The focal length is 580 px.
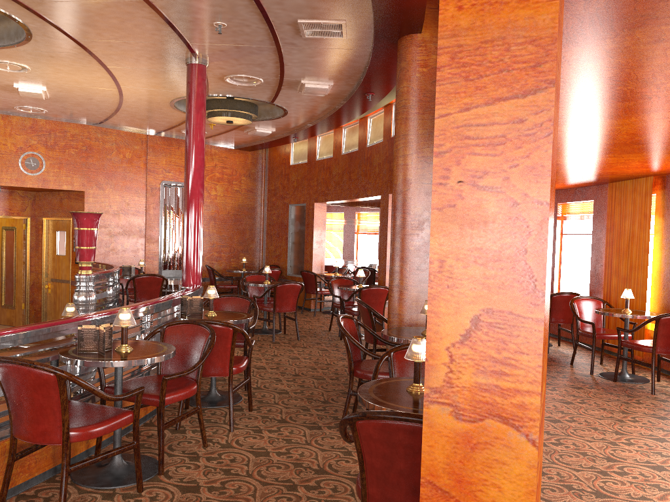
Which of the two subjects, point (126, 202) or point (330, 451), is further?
point (126, 202)

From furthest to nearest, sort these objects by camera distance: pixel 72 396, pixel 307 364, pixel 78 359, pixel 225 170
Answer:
pixel 225 170
pixel 307 364
pixel 72 396
pixel 78 359

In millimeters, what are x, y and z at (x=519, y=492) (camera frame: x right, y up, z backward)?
(421, -532, -1320)

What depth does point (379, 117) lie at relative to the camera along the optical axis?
8.76m

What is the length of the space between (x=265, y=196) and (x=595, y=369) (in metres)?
7.75

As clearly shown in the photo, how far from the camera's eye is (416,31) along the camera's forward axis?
4.83 meters

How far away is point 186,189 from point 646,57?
4.51 metres

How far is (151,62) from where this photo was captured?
6144 mm

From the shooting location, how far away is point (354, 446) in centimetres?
394

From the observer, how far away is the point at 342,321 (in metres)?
4.48

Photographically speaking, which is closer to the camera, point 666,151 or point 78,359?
point 78,359

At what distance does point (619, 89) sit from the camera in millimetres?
3066

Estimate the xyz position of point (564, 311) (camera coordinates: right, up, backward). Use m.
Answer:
(2.99, -0.68, -7.54)

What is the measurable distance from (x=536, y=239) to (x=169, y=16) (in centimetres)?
442

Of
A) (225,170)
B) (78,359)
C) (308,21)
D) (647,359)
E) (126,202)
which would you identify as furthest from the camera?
(225,170)

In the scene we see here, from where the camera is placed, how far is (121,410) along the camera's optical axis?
3.11 metres

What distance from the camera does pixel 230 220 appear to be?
11900 mm

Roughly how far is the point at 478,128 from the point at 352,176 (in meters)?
8.31

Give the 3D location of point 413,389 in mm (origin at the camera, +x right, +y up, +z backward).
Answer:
(358, -599, -2654)

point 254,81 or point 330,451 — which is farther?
point 254,81

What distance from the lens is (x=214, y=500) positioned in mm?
3079

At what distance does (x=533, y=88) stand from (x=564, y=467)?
10.3 feet

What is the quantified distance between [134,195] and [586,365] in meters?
7.80
